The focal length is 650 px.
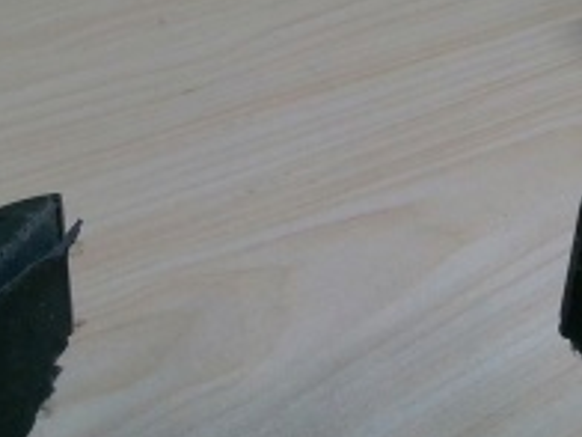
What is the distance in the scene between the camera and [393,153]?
22.0cm

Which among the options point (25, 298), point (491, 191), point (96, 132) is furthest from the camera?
point (96, 132)

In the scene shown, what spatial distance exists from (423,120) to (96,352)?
136 millimetres

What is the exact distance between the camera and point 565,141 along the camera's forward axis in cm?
22.4

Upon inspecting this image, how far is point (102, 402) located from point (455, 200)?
0.394ft

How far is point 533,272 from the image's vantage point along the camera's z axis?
0.187 metres

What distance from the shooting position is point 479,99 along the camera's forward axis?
23.9 centimetres

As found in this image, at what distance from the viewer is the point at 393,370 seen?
0.547 ft

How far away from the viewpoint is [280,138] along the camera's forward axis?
8.91 inches

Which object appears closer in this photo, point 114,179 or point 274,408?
point 274,408

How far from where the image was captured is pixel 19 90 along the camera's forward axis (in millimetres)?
246

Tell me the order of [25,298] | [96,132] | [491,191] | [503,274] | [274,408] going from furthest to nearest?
[96,132], [491,191], [503,274], [274,408], [25,298]

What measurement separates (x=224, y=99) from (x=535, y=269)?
12.4cm

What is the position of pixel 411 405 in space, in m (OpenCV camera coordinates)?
(0.029, 0.045, 0.160)

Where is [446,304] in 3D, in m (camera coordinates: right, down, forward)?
(0.042, 0.023, 0.180)

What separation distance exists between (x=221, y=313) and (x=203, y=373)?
0.060 feet

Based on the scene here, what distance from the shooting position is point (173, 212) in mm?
203

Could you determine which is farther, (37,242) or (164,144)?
(164,144)

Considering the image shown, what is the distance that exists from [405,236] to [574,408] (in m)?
0.064

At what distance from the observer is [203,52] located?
0.262 metres

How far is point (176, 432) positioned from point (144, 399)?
0.012 meters

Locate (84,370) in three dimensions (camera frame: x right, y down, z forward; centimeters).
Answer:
(-5.4, 3.9, 16.7)
